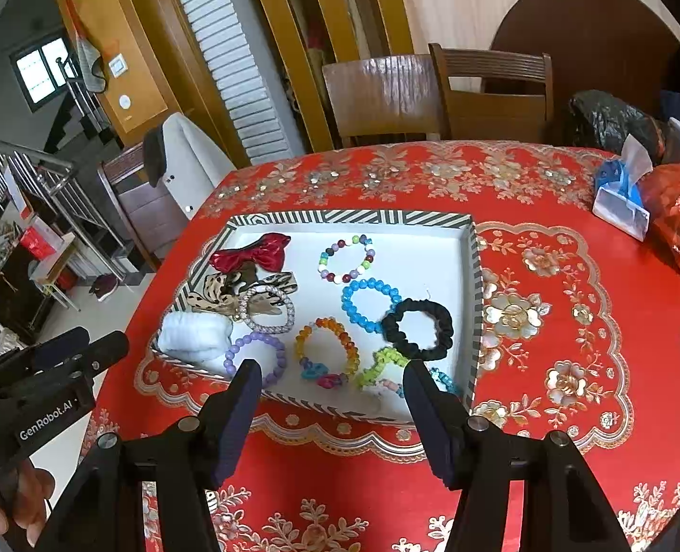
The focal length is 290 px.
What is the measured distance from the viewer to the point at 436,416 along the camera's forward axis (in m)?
0.08

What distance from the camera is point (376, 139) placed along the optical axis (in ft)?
3.04

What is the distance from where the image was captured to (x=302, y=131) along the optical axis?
1.17 meters

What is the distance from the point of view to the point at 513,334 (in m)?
0.24

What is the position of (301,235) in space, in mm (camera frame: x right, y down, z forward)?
(-51, -55, 390)

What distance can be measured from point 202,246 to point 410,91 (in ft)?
2.45

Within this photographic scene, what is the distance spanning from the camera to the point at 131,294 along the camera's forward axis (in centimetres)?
169.7

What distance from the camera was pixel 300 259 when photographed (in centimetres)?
36.0

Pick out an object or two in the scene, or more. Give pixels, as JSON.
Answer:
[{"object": "red bag", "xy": [677, 225]}, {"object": "blue tissue pack", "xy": [619, 201]}, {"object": "black bag", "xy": [611, 120]}]

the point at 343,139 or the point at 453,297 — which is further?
the point at 343,139

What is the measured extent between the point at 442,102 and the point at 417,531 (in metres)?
0.92

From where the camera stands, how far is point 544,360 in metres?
0.21

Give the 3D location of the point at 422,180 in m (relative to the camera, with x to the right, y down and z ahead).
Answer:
(0.127, -0.147, 0.425)

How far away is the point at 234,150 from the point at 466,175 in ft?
3.10

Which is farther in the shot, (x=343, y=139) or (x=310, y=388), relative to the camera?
(x=343, y=139)

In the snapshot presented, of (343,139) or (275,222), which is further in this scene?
(343,139)

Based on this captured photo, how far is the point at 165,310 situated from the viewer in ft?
1.20

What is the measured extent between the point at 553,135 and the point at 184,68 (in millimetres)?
1269
